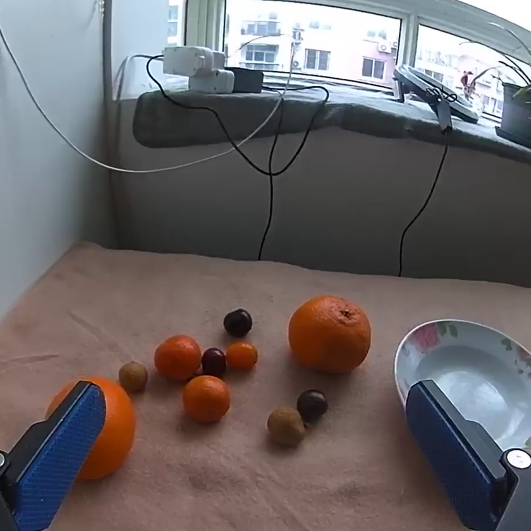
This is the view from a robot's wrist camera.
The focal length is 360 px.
Question: Before I do anything, I need to know how wide the large smooth orange @ <329, 330> is. (in mm) Answer in JSON.
Answer: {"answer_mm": 73}

